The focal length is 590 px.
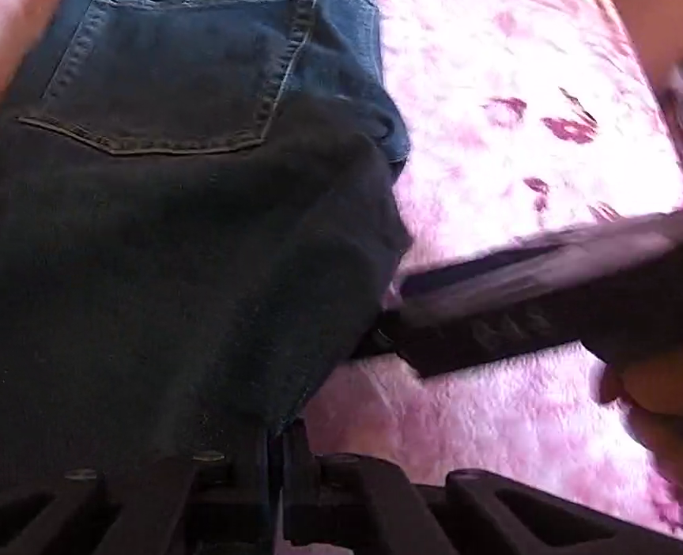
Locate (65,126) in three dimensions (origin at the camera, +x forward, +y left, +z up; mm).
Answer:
(300, 154, 88)

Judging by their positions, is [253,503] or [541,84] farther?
[541,84]

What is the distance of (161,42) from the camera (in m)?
0.344

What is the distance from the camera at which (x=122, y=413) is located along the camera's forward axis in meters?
0.232

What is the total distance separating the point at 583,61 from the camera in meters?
0.461

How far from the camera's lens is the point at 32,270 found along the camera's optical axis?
0.821 ft

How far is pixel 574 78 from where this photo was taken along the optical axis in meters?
0.442

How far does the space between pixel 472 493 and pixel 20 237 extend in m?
0.246

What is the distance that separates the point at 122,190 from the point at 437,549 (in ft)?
0.822

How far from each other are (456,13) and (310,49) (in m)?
0.165

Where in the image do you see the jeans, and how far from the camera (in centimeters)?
(160, 194), 27.6 centimeters

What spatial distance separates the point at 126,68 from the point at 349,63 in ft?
0.455

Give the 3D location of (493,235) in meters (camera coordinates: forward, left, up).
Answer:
(0.334, -0.088, 0.024)

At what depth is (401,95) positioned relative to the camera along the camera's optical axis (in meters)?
0.377

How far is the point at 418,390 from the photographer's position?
274 millimetres

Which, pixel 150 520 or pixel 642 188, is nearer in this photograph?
pixel 150 520

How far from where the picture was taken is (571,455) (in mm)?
274

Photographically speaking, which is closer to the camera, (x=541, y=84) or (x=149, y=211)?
(x=149, y=211)
